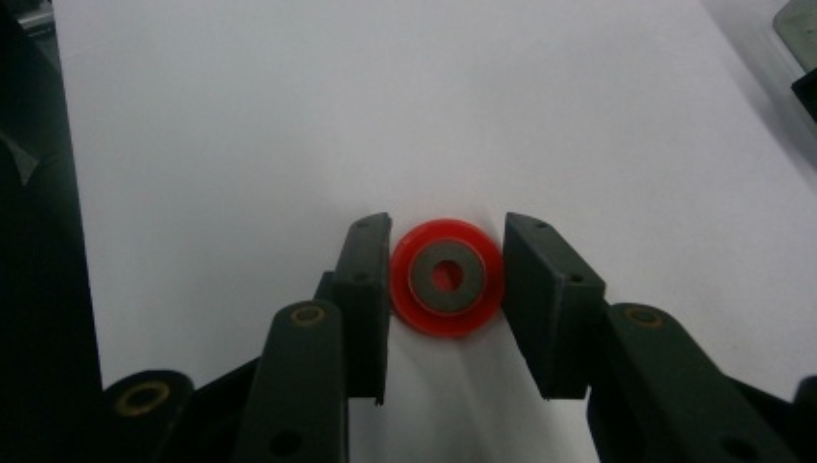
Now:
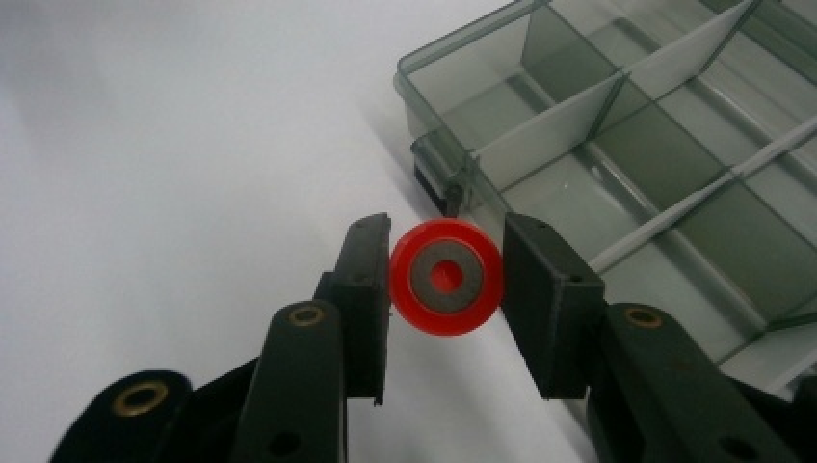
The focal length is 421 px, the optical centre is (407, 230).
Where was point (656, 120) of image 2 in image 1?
out of view
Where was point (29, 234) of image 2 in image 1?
[205, 57]
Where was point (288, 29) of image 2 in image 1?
out of view
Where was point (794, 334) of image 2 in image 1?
out of view
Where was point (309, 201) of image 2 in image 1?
[616, 94]
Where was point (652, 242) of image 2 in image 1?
out of view
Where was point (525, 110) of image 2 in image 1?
out of view
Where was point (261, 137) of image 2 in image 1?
out of view
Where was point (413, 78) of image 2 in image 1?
out of view
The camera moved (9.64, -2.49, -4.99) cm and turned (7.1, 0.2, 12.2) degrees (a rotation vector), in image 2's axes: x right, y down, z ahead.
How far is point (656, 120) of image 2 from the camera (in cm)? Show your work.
Match in image 1: out of view, so can't triangulate
Depth by eye ≈ 14.0 cm
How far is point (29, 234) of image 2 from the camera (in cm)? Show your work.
Match in image 1: (205, 57)
Lens distortion: small
Corrected for the turn = (205, 57) rotated by (-7.1, -0.2, -12.2) degrees = (185, 159)
Disparity in x = 185 - 29 = 156 px
Pixels from centre = 185 - 407 = -222 px
Depth = (focal length × move right - pixels from centre × move ahead) / disparity = (421 × 9.64 - (-222) × (-4.99)) / 156 = (4058.44 - 1107.78) / 156 = 2950.66 / 156 = 18.9 cm
